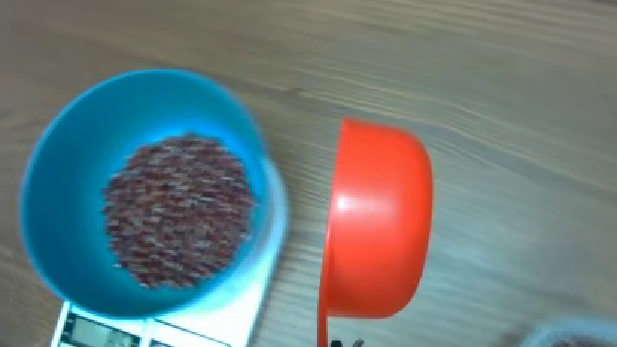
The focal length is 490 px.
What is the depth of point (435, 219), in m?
0.390
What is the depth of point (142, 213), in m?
0.365
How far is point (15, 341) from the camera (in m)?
0.405
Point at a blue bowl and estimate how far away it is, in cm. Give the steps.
Location: (146, 106)
Edges: (23, 192), (266, 192)
Size in pixels = 266 - 23 = 243 px
Real size ≈ 16.1 cm
Depth = focal length · real size / size in pixels = 490 · 16.1 / 243 = 32.5 cm
